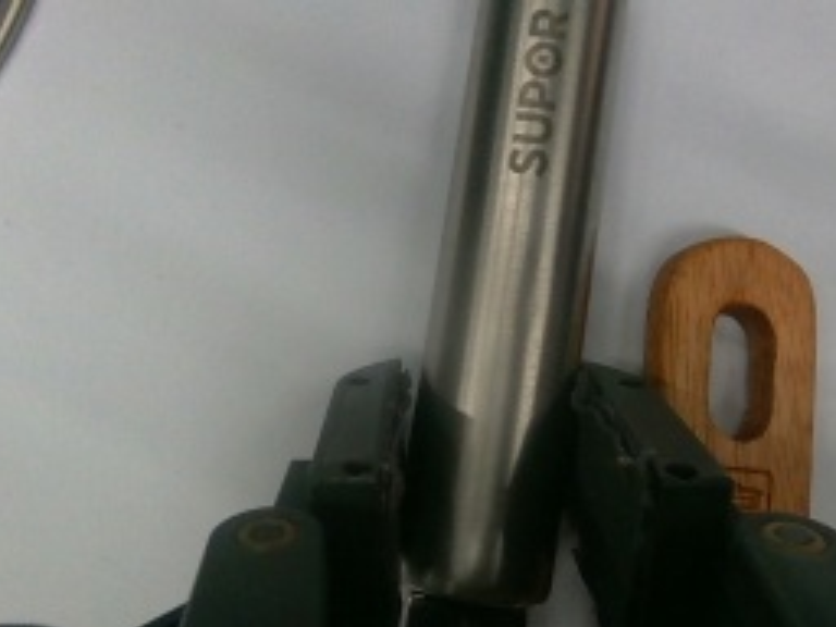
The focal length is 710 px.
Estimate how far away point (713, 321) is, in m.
0.105
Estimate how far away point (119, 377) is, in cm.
11.3
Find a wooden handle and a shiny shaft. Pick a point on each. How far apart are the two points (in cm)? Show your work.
Wooden handle: at (733, 279), depth ≈ 10.5 cm
Shiny shaft: at (491, 422), depth ≈ 8.6 cm
Difference across the image ≈ 4.3 cm
Depth difference = 10.5 - 8.6 = 1.9 cm
Distance = √(difference across the image² + depth difference²) = √(4.3² + 1.9²) = 4.7 cm
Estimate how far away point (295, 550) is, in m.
0.068
